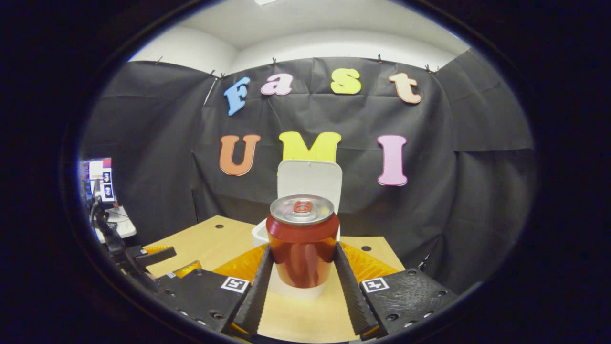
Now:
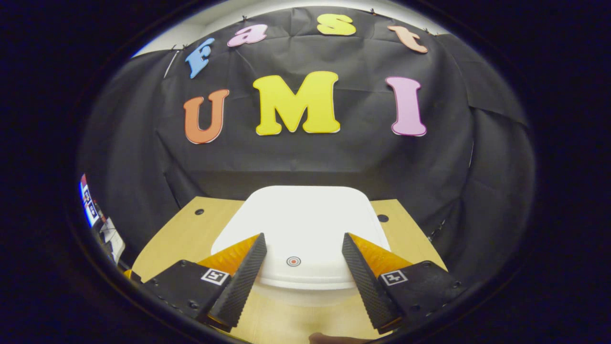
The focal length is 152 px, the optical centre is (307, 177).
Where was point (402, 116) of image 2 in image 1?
[387, 170]
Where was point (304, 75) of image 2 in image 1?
[316, 134]
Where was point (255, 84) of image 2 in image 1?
[280, 137]
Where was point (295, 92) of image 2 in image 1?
[309, 149]
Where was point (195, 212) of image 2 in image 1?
[216, 226]
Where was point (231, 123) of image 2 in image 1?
[259, 165]
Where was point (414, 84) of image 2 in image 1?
[400, 140]
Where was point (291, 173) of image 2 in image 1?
hidden
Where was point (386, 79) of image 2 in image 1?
[378, 138]
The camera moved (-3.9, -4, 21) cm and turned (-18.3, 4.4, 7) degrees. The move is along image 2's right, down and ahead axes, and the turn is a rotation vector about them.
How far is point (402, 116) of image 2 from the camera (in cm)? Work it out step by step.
Match in image 1: (387, 170)
Lens distortion: too large to triangulate
Depth by eye ≈ 47.2 cm
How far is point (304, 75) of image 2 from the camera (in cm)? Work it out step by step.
Match in image 1: (316, 134)
Lens distortion: too large to triangulate
Depth by eye ≈ 48.1 cm
